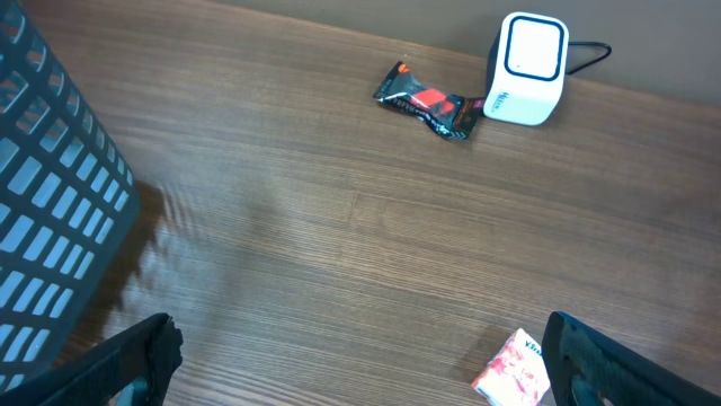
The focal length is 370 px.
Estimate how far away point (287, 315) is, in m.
0.38
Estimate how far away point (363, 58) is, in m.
0.55
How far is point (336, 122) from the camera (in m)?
0.50
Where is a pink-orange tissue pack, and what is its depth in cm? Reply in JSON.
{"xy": [512, 382], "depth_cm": 33.8}
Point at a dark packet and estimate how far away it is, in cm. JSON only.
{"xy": [448, 112], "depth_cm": 50.1}
